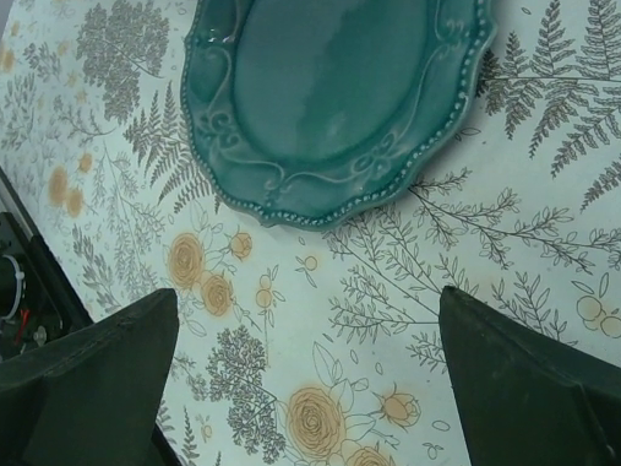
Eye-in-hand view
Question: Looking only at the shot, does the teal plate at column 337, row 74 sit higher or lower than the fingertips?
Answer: higher

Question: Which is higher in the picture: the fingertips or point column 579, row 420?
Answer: the fingertips

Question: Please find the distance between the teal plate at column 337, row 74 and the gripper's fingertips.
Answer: 15.7 centimeters

